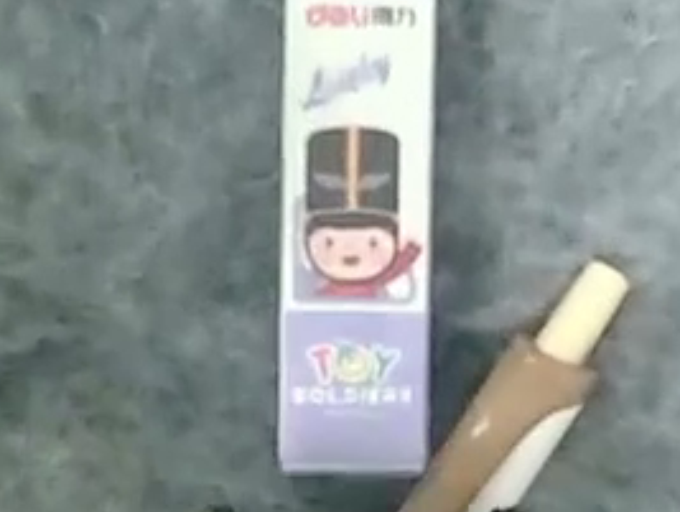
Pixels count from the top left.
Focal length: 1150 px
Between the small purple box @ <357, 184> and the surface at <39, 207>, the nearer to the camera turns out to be the small purple box @ <357, 184>.
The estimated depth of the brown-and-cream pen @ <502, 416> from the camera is 131 mm.
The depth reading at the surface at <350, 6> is 128 mm.
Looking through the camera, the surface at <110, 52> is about 151 mm away.
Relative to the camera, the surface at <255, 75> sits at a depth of 148 mm.
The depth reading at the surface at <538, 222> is 141 mm.
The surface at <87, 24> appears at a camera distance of 151 mm.
